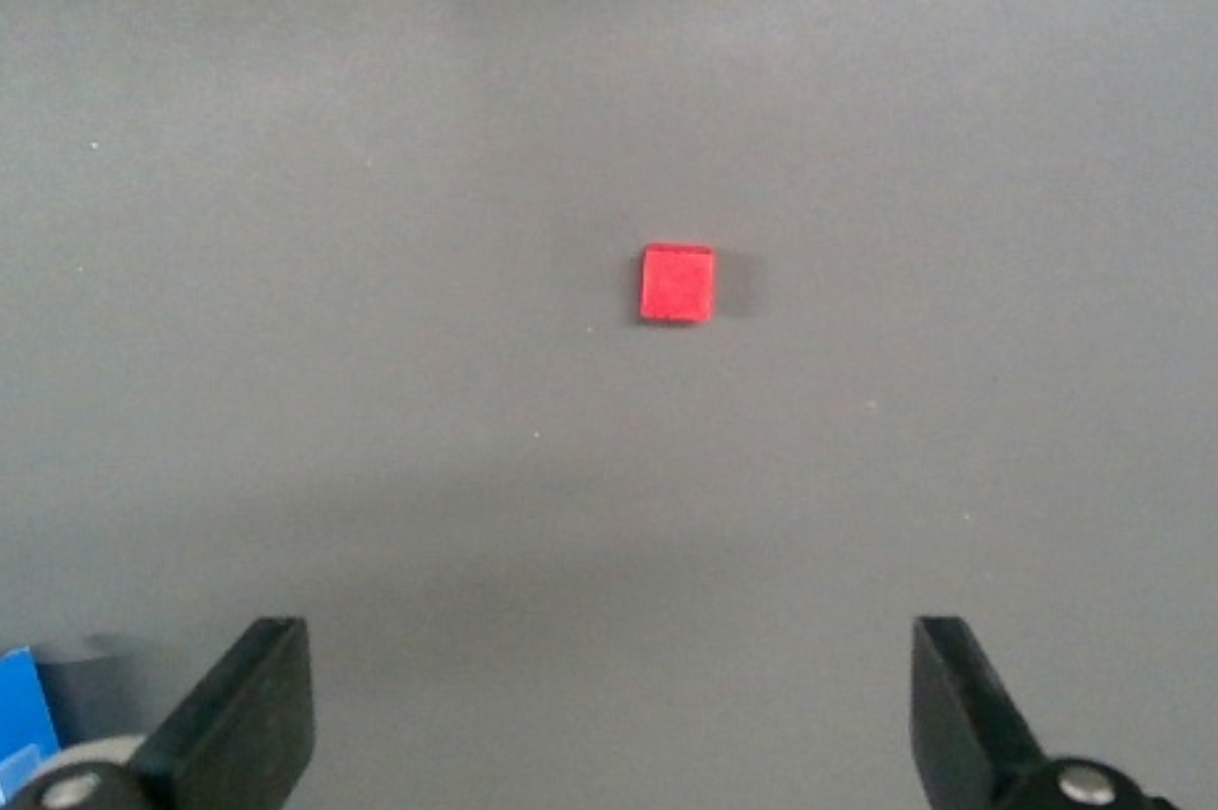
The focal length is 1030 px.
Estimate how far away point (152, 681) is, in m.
0.599
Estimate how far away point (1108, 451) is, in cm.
57.8
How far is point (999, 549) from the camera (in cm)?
58.6
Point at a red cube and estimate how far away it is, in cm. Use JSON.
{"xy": [679, 281], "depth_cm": 55.6}
